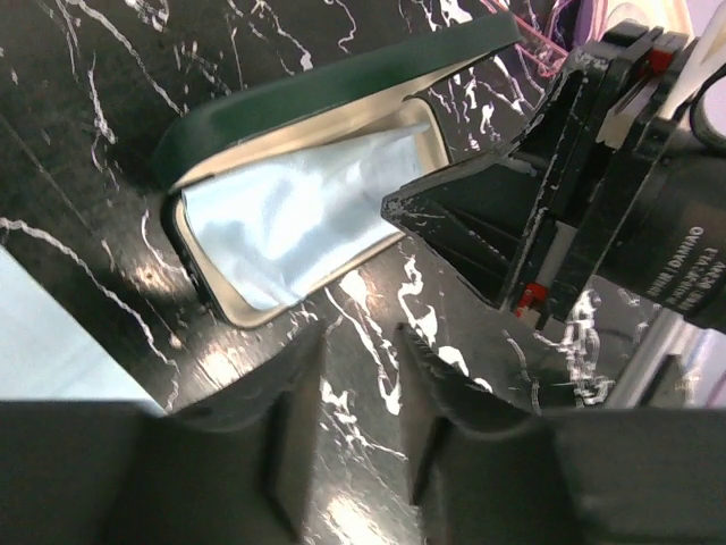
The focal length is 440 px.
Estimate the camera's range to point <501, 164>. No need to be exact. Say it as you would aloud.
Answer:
sixteen centimetres
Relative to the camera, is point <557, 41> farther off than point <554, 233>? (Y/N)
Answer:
Y
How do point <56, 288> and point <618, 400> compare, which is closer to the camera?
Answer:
point <56, 288>
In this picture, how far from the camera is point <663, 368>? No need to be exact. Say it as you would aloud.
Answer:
forty-seven centimetres
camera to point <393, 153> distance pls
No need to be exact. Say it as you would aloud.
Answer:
twenty-five centimetres
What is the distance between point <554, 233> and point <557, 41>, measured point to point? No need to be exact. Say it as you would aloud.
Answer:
twenty-eight centimetres
